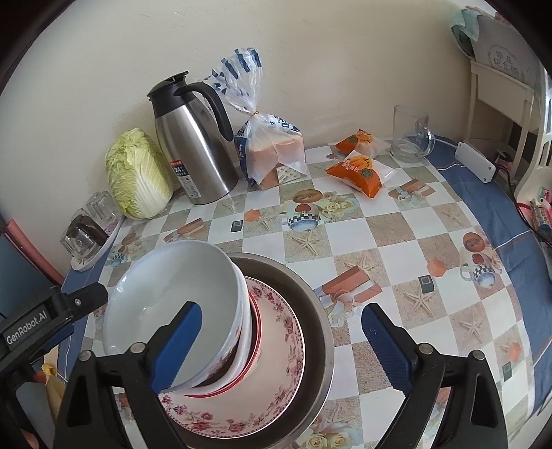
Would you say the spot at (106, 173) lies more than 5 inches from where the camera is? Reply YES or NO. YES
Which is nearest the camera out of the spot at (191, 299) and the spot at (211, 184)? the spot at (191, 299)
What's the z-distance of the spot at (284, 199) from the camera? roughly 14.6 inches
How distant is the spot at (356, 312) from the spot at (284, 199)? roughly 9.0 inches
